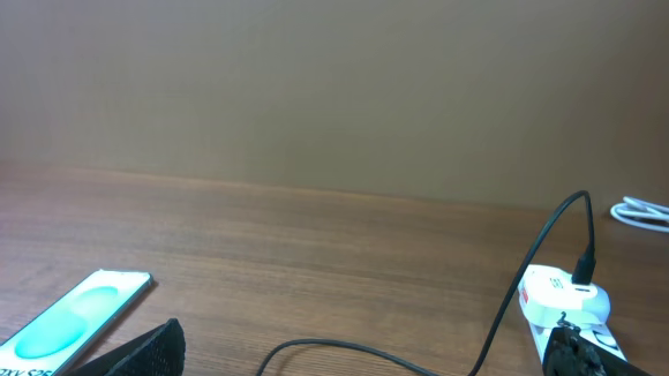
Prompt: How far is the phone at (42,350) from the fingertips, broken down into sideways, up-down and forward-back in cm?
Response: left by 26.8cm, then down by 16.4cm, then forward by 15.6cm

